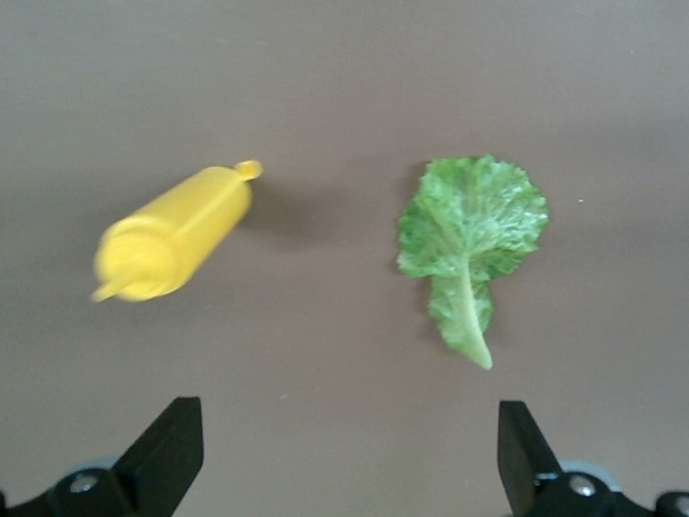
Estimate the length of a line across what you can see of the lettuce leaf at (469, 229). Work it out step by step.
True span ~ 13.8 cm
Endpoints: (435, 319), (496, 161)
Apparent span = sqrt((496 - 435)**2 + (319 - 161)**2) = 169 px
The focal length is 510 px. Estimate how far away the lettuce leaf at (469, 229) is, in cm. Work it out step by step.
Depth = focal length * true span / apparent span = 510 * 13.8 / 169 = 41.6 cm
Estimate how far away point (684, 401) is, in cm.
47.5
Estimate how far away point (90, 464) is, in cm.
49.0
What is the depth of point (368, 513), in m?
0.517
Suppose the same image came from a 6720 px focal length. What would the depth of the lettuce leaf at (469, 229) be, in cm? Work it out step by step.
Depth = focal length * true span / apparent span = 6720 * 13.8 / 169 = 548.7 cm
